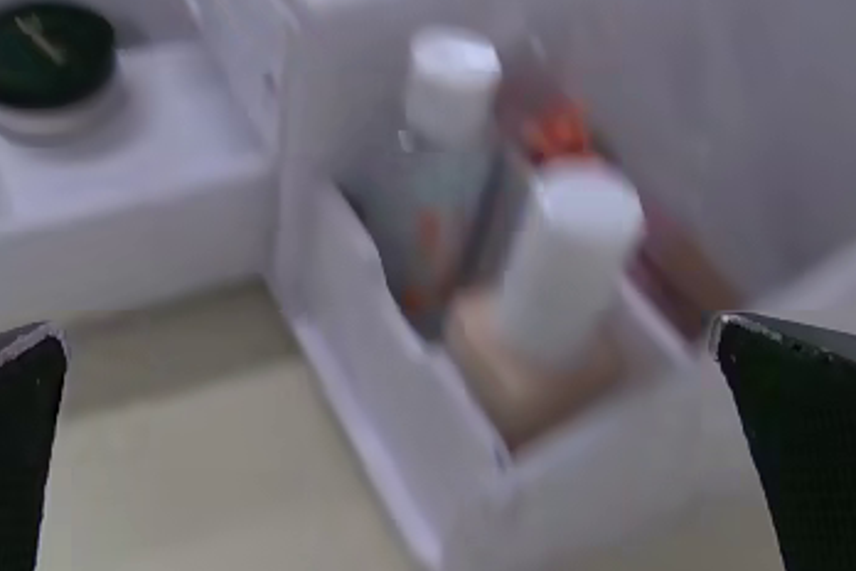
The real width of the white cap at (458, 72) is roughly 1 inch.
The camera's distance to the white cap at (458, 72) comes out to 10 inches.
